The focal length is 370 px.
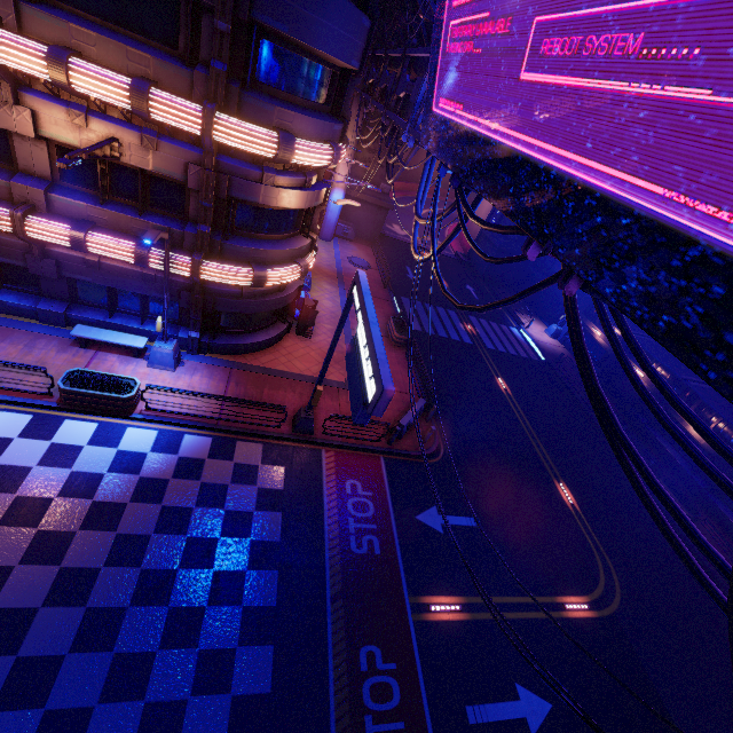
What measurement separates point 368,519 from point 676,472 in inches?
848

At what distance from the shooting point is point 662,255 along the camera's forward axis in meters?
3.37

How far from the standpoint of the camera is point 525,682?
36.2ft

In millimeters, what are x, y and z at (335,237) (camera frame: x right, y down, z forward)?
(-2855, -11678, 33219)

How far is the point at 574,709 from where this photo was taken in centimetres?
390

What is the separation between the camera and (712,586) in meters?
3.89

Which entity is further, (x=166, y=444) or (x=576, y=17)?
(x=166, y=444)

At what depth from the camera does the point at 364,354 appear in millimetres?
8812

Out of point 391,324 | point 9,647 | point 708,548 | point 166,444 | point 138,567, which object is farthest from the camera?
point 391,324

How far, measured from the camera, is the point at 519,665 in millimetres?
11336

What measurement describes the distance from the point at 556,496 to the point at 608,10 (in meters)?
18.4

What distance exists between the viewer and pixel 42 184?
11.8 meters

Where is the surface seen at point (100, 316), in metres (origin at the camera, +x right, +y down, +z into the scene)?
(-10.86, -2.03, 14.95)

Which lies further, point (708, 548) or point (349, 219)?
point (349, 219)

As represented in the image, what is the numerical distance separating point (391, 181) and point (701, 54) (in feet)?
49.8

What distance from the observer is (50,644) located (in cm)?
820

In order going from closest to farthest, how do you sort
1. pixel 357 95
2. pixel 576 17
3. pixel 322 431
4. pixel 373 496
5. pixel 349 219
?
pixel 576 17 < pixel 373 496 < pixel 322 431 < pixel 357 95 < pixel 349 219

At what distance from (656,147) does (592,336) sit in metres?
32.1

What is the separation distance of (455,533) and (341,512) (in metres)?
4.60

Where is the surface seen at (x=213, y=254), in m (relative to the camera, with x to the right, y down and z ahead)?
(-5.66, -4.13, 13.56)

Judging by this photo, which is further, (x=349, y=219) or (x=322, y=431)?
(x=349, y=219)

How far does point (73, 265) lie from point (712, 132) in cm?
1711

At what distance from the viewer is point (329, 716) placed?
8930 millimetres
